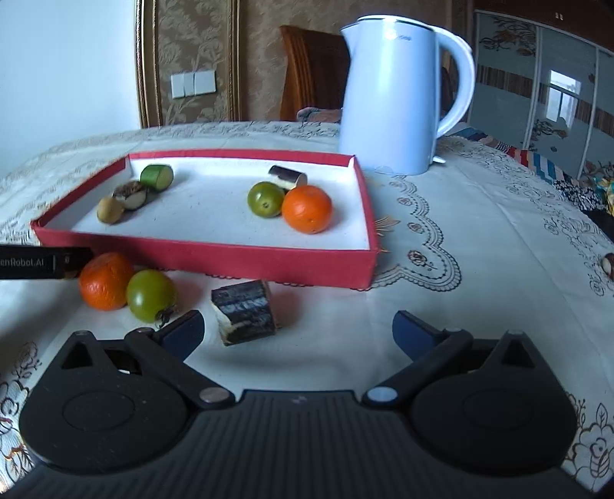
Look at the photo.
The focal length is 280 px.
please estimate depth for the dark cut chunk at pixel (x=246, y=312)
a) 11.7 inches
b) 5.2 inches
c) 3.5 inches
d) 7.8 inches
b) 5.2 inches
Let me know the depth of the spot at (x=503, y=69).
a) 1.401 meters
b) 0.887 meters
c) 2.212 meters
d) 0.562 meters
c) 2.212 meters
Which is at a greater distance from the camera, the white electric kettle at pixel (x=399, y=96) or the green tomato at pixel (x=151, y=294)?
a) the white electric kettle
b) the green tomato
a) the white electric kettle
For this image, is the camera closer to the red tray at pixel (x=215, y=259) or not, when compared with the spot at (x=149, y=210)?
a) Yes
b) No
a) Yes
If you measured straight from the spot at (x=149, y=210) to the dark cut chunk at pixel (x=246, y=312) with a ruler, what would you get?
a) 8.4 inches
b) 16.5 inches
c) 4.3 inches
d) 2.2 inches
a) 8.4 inches
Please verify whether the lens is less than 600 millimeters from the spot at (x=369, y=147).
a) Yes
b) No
a) Yes
